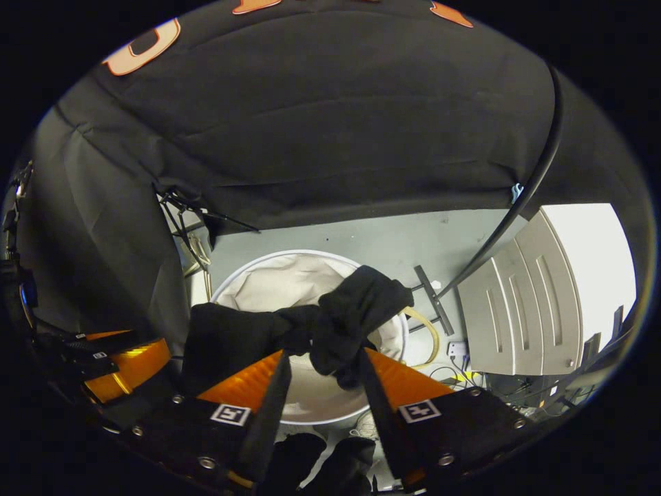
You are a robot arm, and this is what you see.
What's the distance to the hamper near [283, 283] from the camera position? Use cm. It's roughly 48 centimetres from the lens.
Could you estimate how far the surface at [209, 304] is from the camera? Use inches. That's 13 inches.
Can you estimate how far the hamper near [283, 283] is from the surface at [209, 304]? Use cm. Around 18 centimetres.
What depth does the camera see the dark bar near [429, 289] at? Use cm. 84 centimetres, roughly.
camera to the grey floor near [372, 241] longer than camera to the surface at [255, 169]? yes
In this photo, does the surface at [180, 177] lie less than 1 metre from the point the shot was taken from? yes
